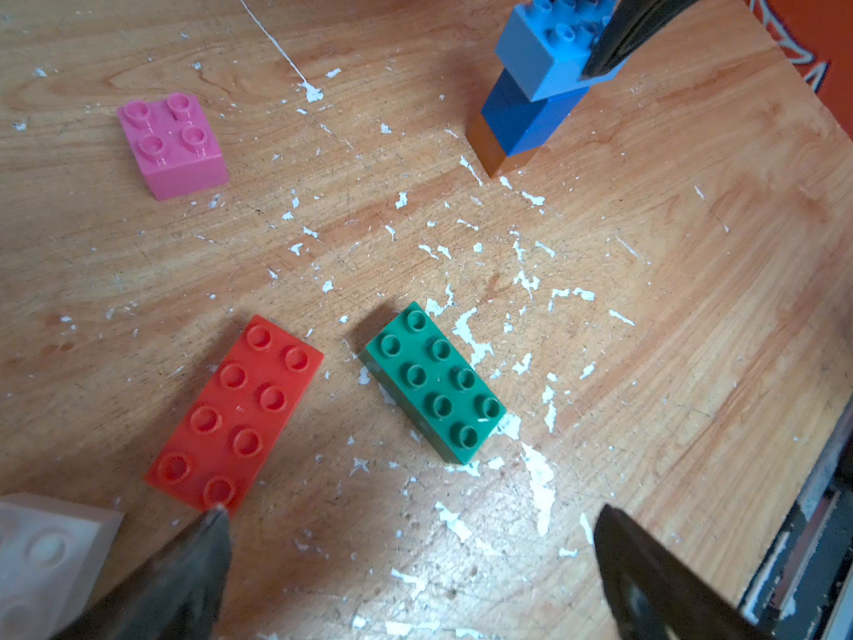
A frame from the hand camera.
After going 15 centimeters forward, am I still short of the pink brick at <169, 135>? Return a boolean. False
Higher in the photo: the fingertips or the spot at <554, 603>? The fingertips
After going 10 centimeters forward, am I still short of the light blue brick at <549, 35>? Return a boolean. True
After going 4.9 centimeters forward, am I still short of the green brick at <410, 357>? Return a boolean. True
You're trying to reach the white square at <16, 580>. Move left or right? left
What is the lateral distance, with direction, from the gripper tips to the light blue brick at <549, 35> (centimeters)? 6.2 right
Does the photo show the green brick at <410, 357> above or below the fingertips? Above
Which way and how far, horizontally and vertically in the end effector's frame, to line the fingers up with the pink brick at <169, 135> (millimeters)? 101 left and 82 up
